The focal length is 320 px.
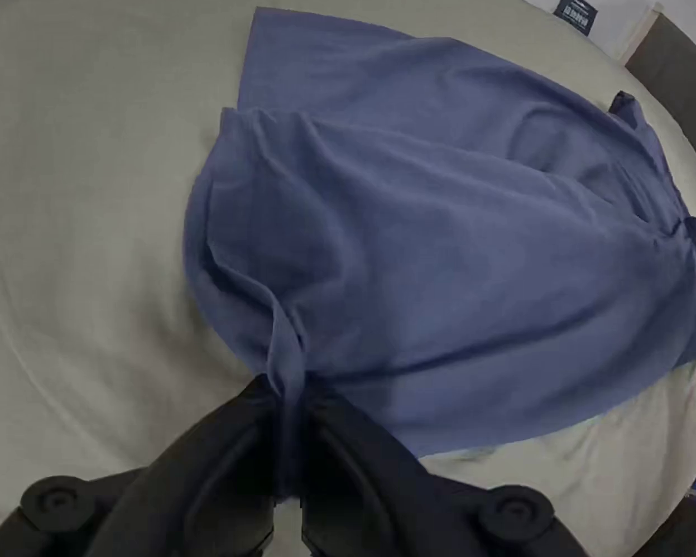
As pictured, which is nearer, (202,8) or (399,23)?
(202,8)

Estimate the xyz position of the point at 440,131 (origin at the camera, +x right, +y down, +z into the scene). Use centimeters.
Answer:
(6.2, -9.2, 18.5)

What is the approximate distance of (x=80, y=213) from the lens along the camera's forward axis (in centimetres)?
11.4

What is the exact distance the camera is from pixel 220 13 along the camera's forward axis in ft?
0.633

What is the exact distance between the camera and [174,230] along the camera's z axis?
4.99 inches

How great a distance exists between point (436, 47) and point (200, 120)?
191 millimetres

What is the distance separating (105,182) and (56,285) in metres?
0.058

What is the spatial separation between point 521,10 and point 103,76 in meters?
0.835

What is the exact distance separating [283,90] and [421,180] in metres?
0.100

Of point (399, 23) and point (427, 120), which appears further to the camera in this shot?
point (399, 23)

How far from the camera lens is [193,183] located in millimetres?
134

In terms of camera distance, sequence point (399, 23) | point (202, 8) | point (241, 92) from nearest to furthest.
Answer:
point (241, 92)
point (202, 8)
point (399, 23)

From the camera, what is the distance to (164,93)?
0.481ft

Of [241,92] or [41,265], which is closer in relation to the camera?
[41,265]

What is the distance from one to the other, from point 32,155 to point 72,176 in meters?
0.045

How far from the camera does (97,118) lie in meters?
0.131

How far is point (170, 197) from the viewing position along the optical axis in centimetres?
13.0

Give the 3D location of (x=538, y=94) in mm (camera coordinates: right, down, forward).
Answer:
(181, -157, 224)

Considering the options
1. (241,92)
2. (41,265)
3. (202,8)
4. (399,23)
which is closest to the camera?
(41,265)

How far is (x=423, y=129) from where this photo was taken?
0.182 meters

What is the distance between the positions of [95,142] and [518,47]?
1.648ft

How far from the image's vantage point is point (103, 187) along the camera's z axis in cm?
12.1

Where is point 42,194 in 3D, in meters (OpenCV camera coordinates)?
(-0.161, -0.042, 0.109)
